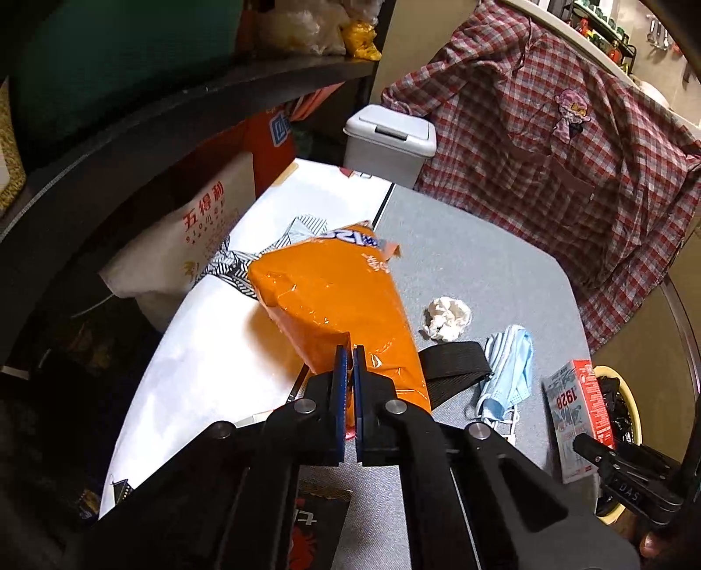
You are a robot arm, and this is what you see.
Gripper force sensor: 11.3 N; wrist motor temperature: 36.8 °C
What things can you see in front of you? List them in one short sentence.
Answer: I can see an orange bag, a crumpled tissue, a blue face mask, a black strap, a red and white carton, a white lidded bin and a plaid garment.
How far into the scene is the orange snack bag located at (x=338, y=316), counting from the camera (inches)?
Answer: Around 5.6 inches
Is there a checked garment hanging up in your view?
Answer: Yes, there is.
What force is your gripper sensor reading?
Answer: My gripper force sensor reads 11.3 N.
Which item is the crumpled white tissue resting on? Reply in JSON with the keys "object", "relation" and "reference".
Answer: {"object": "crumpled white tissue", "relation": "on", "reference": "table"}
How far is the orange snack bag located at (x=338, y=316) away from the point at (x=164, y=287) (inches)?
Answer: Around 8.0 inches
